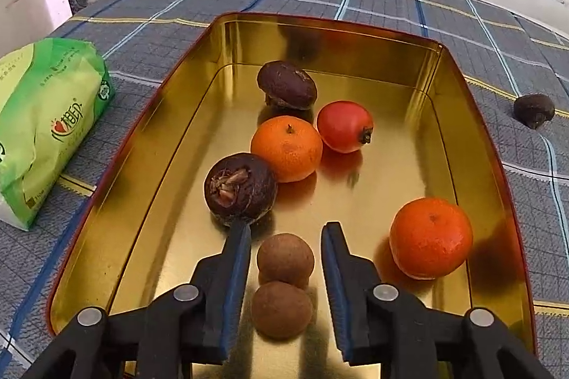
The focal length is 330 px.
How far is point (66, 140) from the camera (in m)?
0.167
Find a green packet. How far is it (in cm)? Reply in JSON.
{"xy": [12, 134], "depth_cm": 13.9}
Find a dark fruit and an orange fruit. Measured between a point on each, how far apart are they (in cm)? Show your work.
Dark fruit: at (240, 189), depth: about 14.7 cm
Orange fruit: at (290, 143), depth: about 16.5 cm
Offset across the image: about 3.1 cm
Depth offset = 16.5 - 14.7 = 1.8 cm
Straight-line distance = sqrt(offset across the image^2 + depth offset^2) = sqrt(3.1^2 + 1.8^2) = 3.6 cm
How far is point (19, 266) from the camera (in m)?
0.130
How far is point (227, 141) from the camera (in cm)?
20.2
